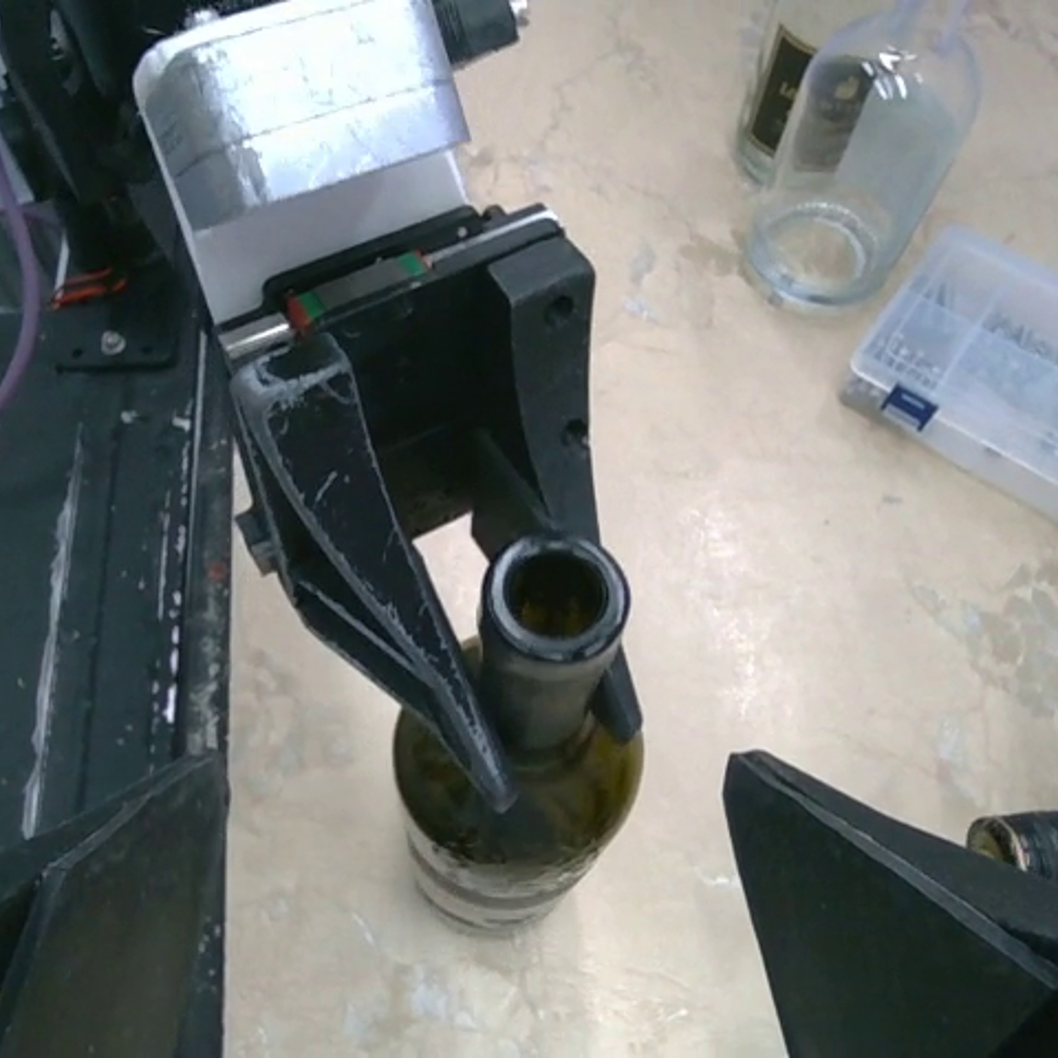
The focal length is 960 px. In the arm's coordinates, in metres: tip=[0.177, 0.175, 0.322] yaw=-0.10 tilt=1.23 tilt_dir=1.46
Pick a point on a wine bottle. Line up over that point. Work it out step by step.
Wine bottle: pixel (503, 860)
Where the gripper would land: (459, 963)
Gap right in the picture ≈ 0.011 m
Gap up in the picture ≈ 0.010 m
Picture right, in the arm's axes = (cos(yaw), sin(yaw)) = (cos(-0.10), sin(-0.10)) = (0.995, -0.100)
Picture up, in the arm's axes = (-sin(yaw), cos(yaw)) = (0.100, 0.995)
Move = gap right × picture right + gap up × picture up = 0.011 × (0.995, -0.100) + 0.010 × (0.100, 0.995) = (0.012, 0.009) m
New position = tip + move = (0.177, 0.175) + (0.012, 0.009) = (0.189, 0.184) m
Length of the move = √(0.012² + 0.009²) = 0.015 m
Lined up before the move (within 0.02 m)? 0.015 < 0.02, so yes
